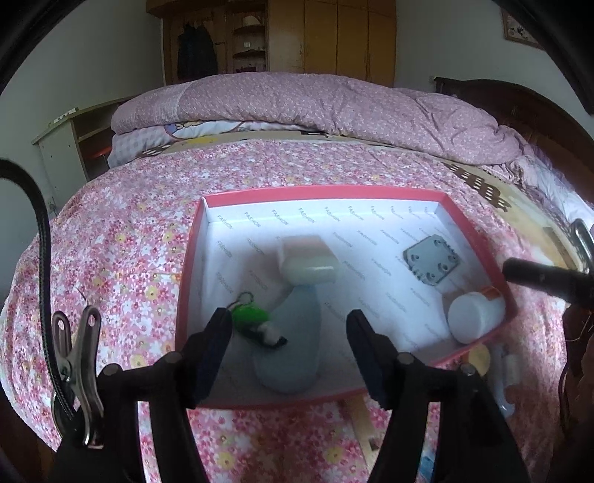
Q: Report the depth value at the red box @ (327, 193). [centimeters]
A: about 21.7 cm
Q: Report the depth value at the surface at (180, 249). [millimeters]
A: about 193 mm
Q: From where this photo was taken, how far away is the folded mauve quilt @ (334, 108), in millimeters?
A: about 579 mm
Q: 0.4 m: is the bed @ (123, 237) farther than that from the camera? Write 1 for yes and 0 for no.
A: 0
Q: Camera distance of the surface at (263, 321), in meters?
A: about 0.140 m
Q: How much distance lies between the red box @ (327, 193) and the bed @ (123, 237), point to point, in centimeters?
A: about 22.3 cm
